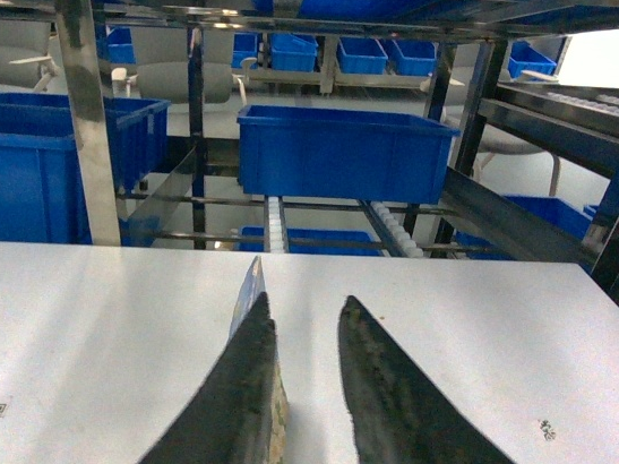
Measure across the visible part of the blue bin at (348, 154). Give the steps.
Physical span ≈ 44.7 cm
Edges: (241, 149), (446, 160)
Apparent span = √((446 - 241)² + (160 - 149)²) = 205 px
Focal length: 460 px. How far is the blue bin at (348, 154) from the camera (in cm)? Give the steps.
Depth = focal length × physical span / apparent span = 460 × 44.7 / 205 = 100.3 cm
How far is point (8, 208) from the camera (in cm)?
64.3
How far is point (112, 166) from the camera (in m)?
0.543
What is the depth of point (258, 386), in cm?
9.1
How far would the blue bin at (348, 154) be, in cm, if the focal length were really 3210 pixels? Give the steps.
Depth = focal length × physical span / apparent span = 3210 × 44.7 / 205 = 699.9 cm
